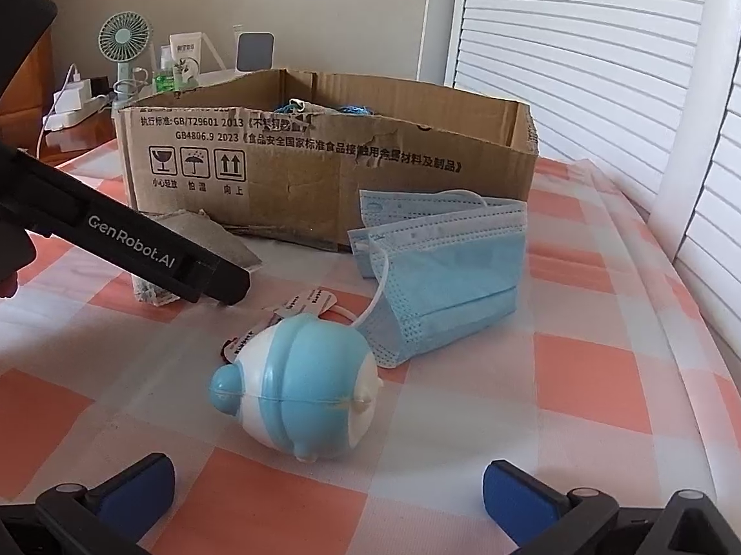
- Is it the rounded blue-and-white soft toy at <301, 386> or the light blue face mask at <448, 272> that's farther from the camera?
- Probably the light blue face mask.
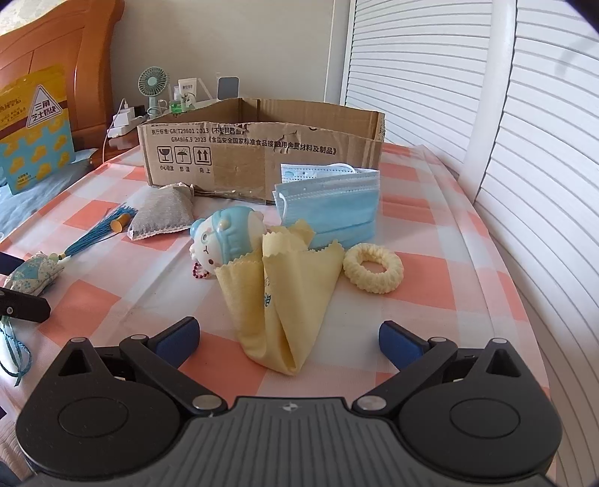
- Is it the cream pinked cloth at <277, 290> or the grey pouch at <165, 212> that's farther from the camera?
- Probably the grey pouch.
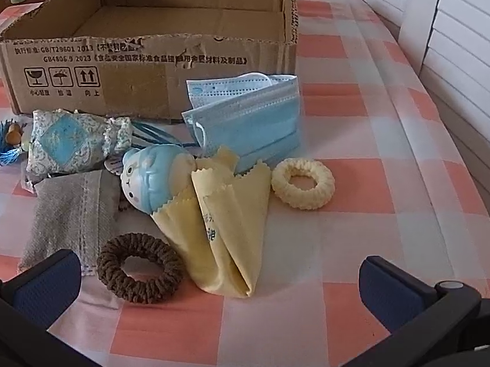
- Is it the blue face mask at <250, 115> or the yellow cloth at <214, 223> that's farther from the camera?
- Probably the blue face mask.
